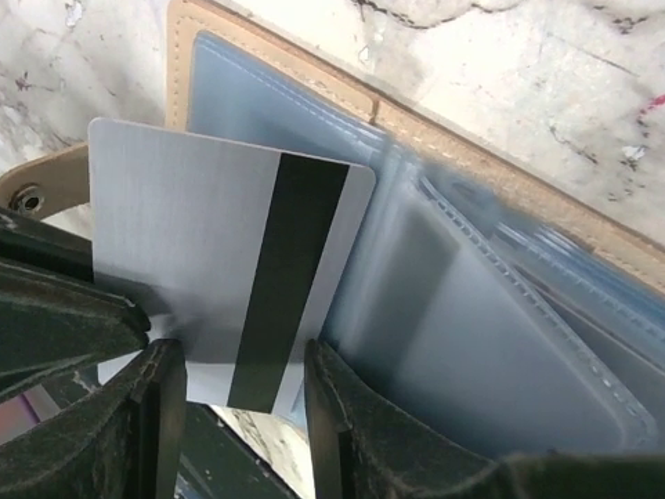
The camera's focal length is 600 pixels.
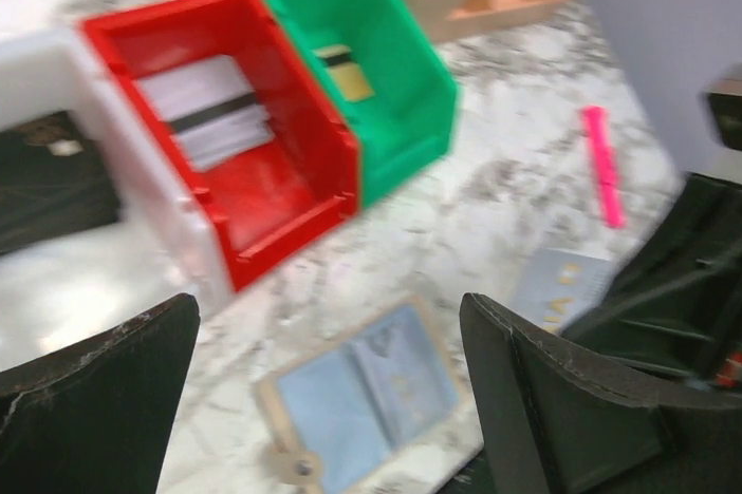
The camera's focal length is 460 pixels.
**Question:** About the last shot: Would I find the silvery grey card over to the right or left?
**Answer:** right

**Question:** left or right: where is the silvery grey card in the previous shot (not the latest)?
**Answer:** left

